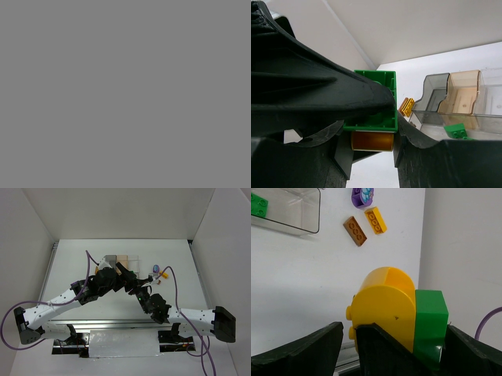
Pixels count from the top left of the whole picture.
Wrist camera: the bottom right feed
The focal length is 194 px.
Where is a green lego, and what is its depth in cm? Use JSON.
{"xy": [431, 316], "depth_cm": 11.1}
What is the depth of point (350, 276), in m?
0.475
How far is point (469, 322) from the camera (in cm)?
66.6
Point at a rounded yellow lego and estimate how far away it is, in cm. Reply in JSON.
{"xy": [383, 302], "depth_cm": 10.9}
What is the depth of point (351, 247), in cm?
46.8
